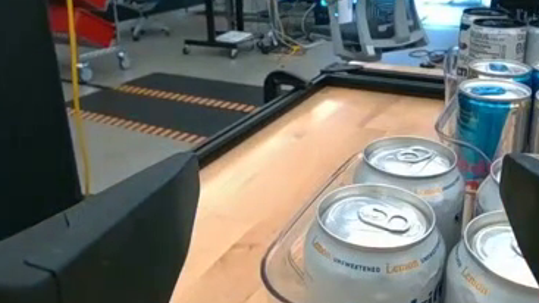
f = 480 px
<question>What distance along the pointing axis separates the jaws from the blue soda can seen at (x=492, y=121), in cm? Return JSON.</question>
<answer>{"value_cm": 21.9}</answer>
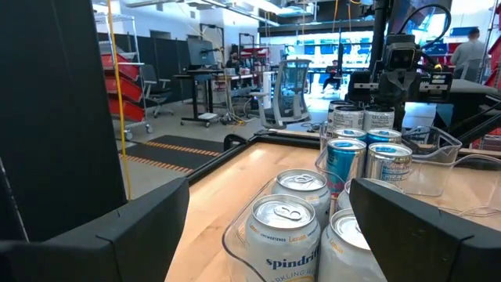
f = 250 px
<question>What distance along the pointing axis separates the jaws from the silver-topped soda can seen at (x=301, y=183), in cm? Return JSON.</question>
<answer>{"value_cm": 13.7}</answer>
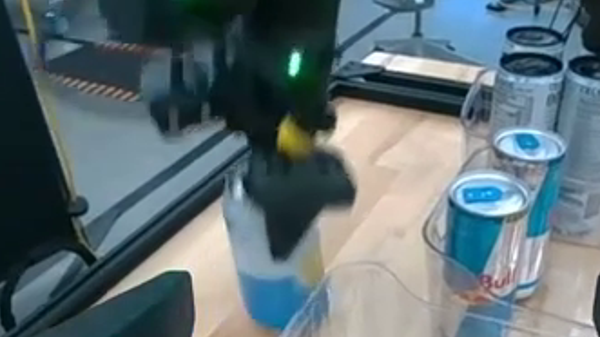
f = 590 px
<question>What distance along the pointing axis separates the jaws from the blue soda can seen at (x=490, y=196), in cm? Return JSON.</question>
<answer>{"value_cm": 25.9}</answer>
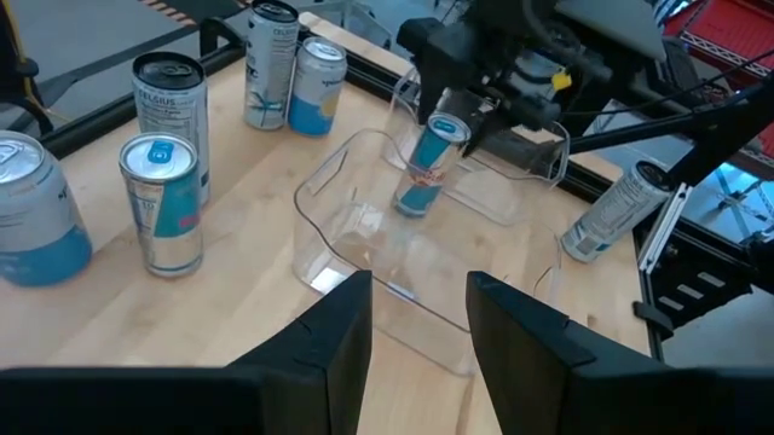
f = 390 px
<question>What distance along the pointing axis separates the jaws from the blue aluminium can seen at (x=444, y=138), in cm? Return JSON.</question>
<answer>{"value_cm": 35.5}</answer>
